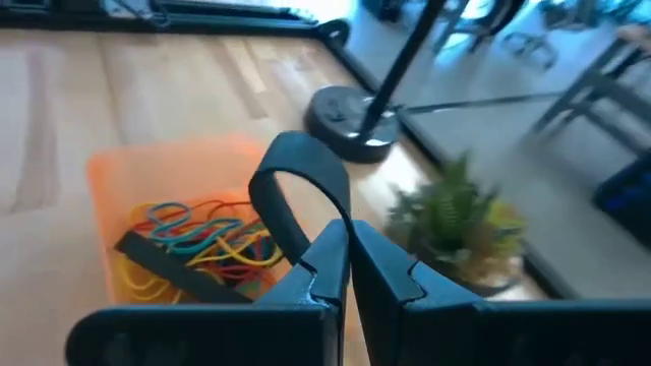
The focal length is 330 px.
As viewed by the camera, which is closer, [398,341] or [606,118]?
[398,341]

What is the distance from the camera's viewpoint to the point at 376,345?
79mm

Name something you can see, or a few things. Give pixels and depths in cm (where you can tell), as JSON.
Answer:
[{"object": "black band", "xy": [295, 167]}, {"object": "bin", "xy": [102, 174], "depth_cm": 29.8}]

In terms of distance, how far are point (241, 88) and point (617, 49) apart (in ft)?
9.425

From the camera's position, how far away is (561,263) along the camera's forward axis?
169.2 cm

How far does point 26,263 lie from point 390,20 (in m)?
3.649

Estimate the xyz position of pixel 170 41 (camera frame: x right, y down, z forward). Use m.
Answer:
(-0.220, -0.200, 0.473)

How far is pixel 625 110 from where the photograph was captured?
7.378ft

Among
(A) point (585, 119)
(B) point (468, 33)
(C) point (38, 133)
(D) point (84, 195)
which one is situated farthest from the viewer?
(B) point (468, 33)

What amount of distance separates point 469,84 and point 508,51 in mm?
1393

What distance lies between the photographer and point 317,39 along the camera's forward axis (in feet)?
2.018

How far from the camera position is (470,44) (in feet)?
11.714

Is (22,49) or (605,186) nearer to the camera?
(22,49)

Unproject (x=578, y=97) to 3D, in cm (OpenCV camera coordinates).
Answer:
(198.7, -65.3, 256.7)

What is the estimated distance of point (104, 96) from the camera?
0.364 m

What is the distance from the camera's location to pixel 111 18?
0.437 m

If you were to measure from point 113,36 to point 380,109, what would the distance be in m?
0.372

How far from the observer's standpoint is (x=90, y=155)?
30.8 centimetres
